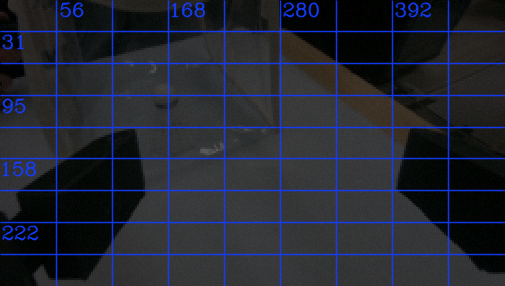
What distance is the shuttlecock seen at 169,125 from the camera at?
0.348 m
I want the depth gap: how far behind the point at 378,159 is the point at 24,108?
0.062 m
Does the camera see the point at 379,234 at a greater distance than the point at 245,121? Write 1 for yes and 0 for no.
0
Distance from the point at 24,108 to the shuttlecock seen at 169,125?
0.226 m
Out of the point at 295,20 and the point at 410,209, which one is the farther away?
the point at 295,20
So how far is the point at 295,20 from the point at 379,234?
1.432 m
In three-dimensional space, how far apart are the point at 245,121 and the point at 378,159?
0.175 m
